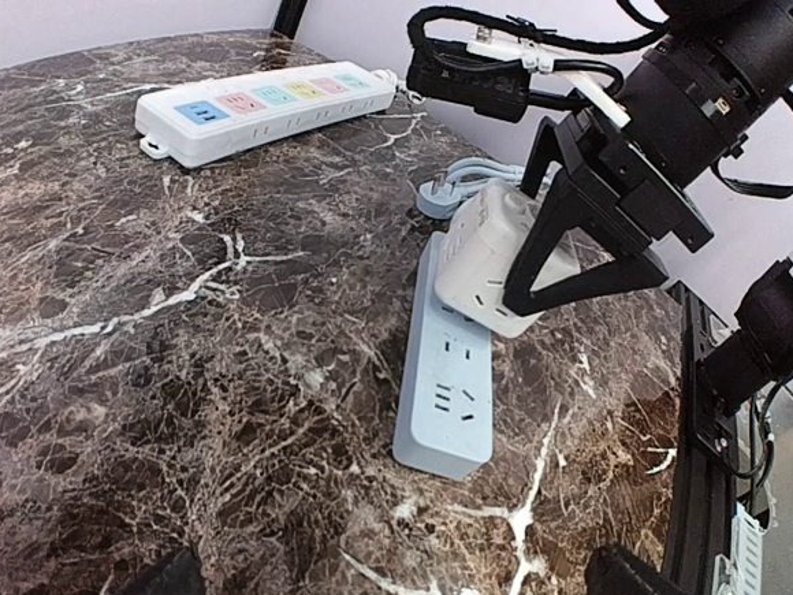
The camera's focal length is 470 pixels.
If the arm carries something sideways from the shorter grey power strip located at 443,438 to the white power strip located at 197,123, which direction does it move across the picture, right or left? left
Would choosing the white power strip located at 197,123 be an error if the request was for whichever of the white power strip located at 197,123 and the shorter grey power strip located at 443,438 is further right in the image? yes
